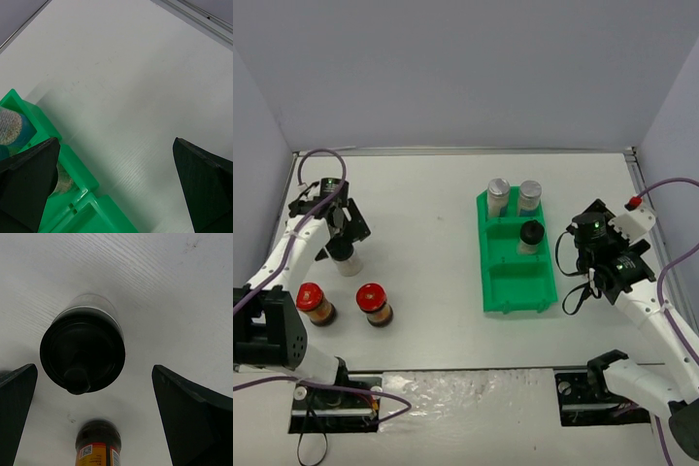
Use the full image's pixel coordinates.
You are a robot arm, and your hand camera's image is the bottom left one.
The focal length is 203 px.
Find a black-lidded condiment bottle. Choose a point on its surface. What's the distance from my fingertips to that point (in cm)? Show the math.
Where the fingertips would meet: pixel (94, 368), depth ≈ 14.9 cm
Black-lidded condiment bottle: pixel (82, 350), depth ≈ 13.7 cm
Forward = object depth - fingertip depth = 13.7 - 14.9 = -1.2 cm
Right of the fingertips ≈ -0.7 cm
Down from the fingertips ≈ -1.4 cm
Distance = sqrt(forward^2 + right^2 + down^2) = sqrt((-1.2)^2 + (-0.7)^2 + (-1.4)^2) = 2.0 cm
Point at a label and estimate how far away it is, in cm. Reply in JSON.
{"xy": [97, 445], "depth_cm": 25.3}
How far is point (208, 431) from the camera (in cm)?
7.1
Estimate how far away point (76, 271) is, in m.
0.23
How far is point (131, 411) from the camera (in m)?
0.29
